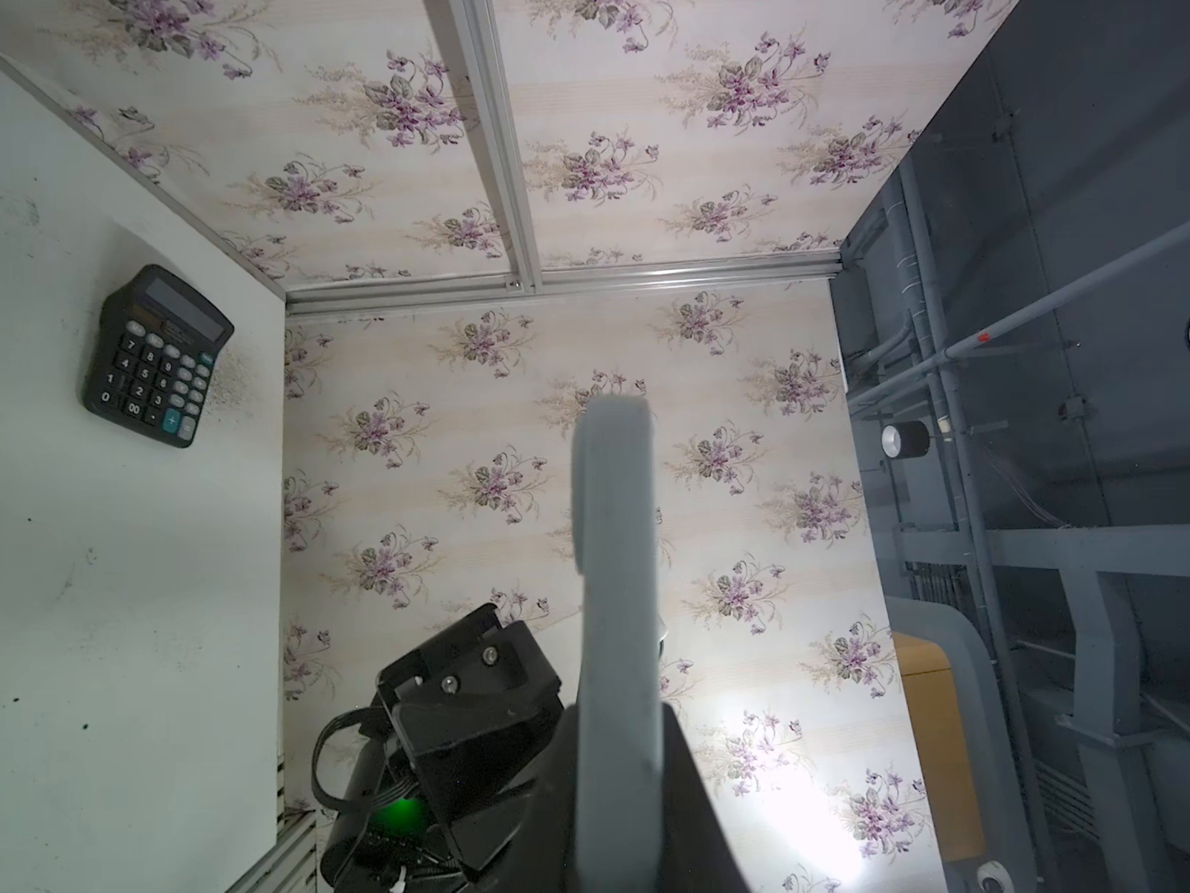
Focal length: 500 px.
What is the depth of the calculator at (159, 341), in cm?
47.2
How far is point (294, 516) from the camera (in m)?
0.80
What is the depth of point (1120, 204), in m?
2.22
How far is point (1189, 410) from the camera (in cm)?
202.1
